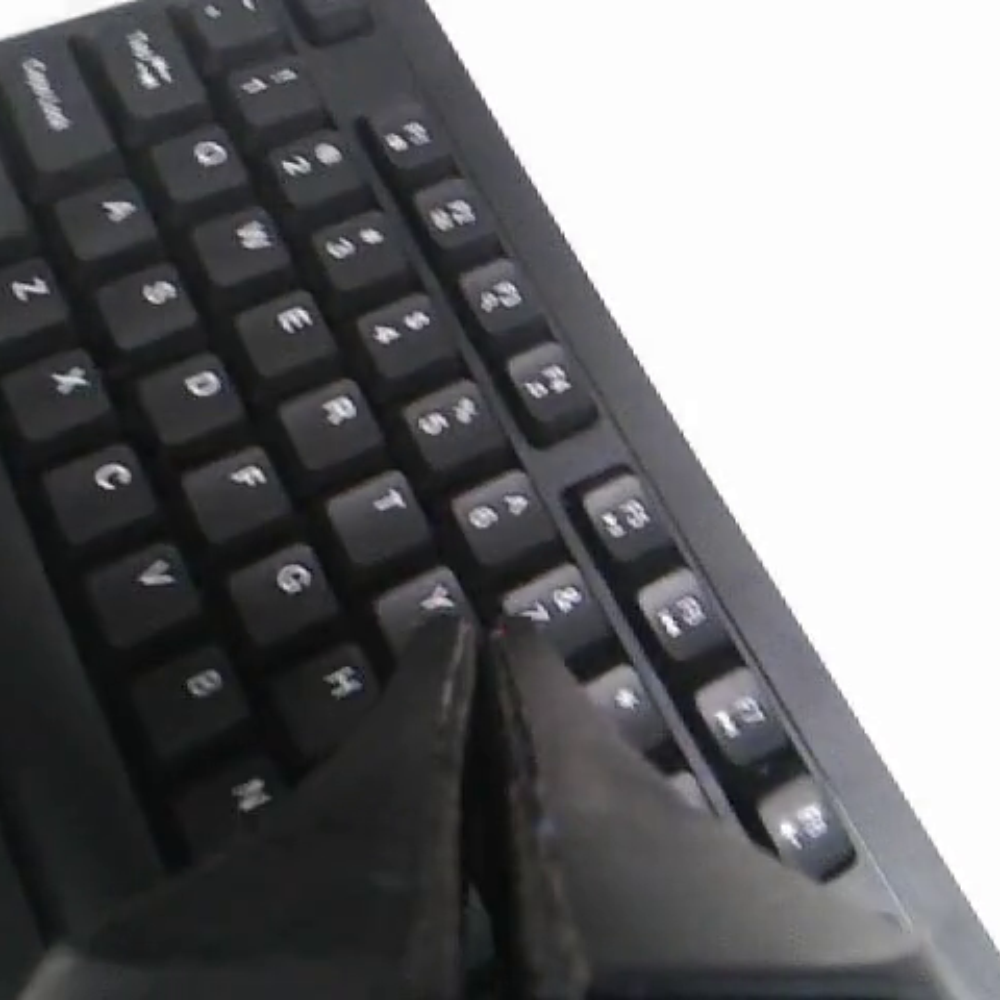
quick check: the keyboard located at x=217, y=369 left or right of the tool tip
left
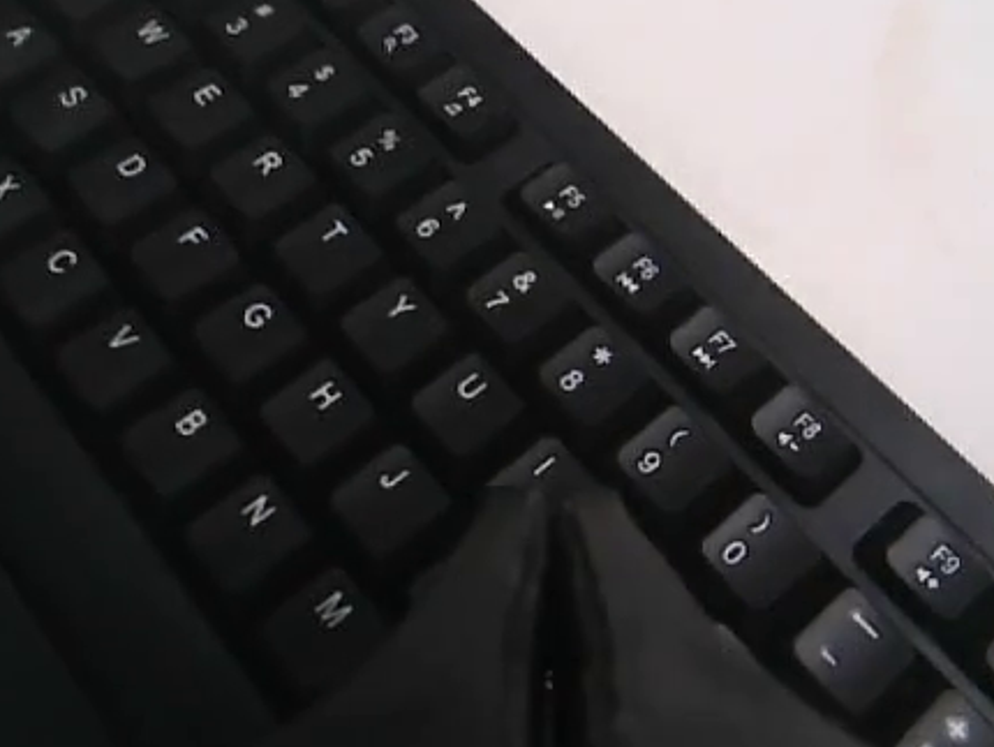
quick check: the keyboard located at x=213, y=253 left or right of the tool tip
left
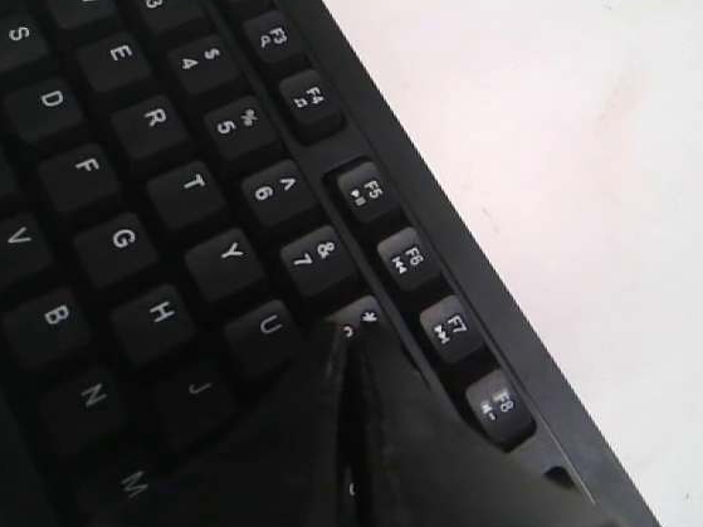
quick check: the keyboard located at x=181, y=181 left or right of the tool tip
left
